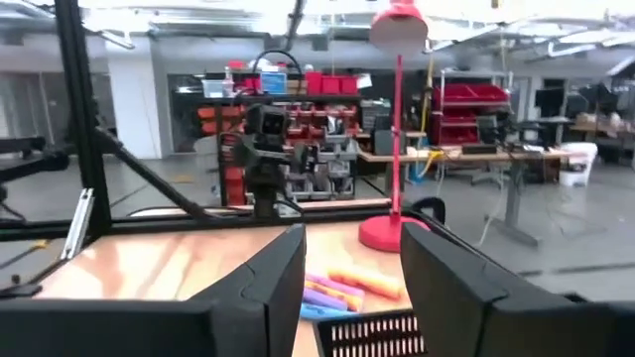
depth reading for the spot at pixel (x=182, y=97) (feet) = 16
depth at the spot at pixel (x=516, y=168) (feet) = 9
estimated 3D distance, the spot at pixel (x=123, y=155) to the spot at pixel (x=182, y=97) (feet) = 15
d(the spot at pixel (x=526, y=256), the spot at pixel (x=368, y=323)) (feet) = 8
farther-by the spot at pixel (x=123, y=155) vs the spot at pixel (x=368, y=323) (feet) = 1
